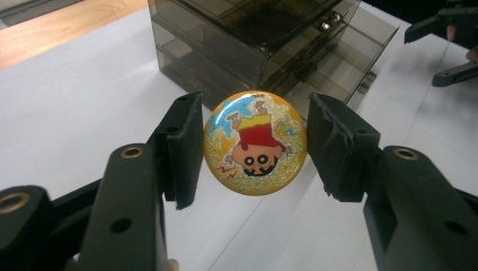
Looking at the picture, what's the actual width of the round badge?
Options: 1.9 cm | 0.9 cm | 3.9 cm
3.9 cm
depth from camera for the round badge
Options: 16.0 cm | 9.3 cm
9.3 cm
